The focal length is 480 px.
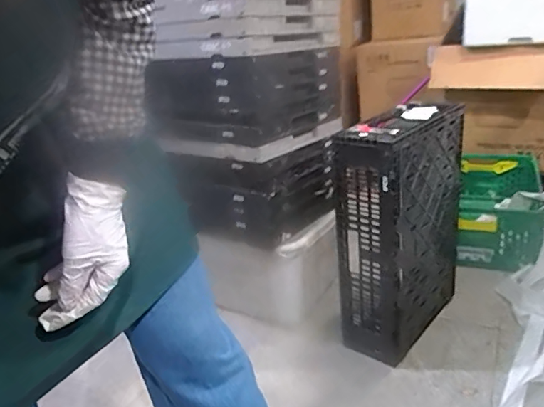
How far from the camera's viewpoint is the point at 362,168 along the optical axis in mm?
1082

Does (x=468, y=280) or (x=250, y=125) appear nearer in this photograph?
(x=250, y=125)

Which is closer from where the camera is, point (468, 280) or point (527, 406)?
point (527, 406)

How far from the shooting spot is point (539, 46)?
1.774m

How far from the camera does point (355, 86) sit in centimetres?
270.9

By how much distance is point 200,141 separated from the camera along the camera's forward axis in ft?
3.957

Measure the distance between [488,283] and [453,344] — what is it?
28.8cm

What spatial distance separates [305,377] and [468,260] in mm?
785

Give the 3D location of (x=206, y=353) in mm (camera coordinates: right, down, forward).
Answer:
(-86, 199, 631)

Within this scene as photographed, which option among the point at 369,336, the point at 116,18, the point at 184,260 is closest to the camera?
the point at 116,18

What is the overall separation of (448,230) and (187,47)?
2.846ft

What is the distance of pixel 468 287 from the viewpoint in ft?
4.971

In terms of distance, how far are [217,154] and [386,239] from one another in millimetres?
468

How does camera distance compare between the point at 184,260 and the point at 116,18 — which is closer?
the point at 116,18

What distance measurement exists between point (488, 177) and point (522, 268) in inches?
25.76

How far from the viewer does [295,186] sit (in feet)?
4.198

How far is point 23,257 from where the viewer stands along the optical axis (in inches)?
19.12

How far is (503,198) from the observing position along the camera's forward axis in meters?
2.039

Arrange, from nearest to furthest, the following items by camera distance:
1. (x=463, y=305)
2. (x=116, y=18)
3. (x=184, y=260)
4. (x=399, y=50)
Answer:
(x=116, y=18) < (x=184, y=260) < (x=463, y=305) < (x=399, y=50)

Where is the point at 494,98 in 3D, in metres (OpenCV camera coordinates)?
(0.955, -0.451, 2.044)

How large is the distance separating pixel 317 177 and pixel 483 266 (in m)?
0.701

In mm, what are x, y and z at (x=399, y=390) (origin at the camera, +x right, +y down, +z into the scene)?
(310, 453, 1155)

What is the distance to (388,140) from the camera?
1.009 meters
